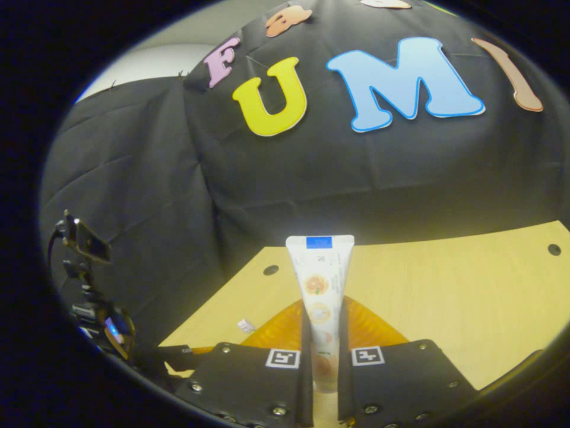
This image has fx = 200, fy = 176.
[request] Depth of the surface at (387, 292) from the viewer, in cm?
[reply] 30.7cm.
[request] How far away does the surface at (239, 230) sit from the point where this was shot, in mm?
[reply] 924mm.
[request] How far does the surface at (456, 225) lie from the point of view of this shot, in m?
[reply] 0.364m.
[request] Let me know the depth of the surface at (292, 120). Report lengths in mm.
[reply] 547mm.
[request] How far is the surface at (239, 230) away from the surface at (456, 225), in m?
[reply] 0.891m.
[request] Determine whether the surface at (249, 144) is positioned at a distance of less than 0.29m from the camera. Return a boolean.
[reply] False
